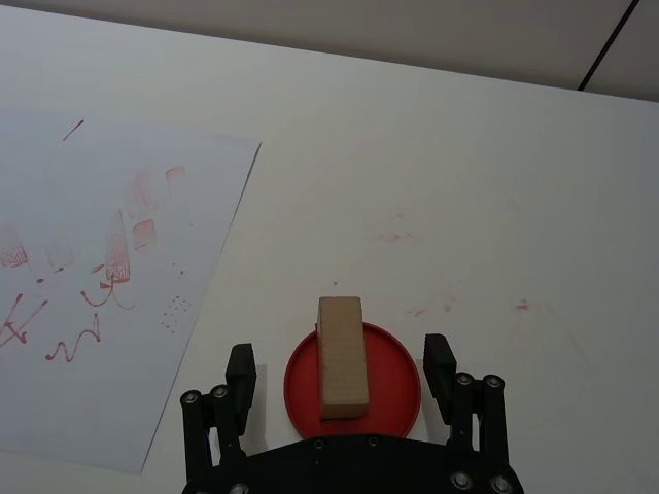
### Need depth of the spot at pixel (x=33, y=291) from the camera.
Its depth is about 23.0 centimetres.

### the depth at the white table located at (x=494, y=154)?
Approximately 28.0 centimetres.

### Please report how much more distance separates the camera from the spot at pixel (x=464, y=360) than from the stamp located at (x=340, y=356).
Roughly 3.4 centimetres.

### Say whether the spot at pixel (x=590, y=117) sits closer to the lens than the spot at pixel (x=113, y=306) does.
No.

### Who's farther from the camera here, the spot at pixel (x=310, y=94) or the spot at pixel (x=257, y=307)?
The spot at pixel (x=310, y=94).

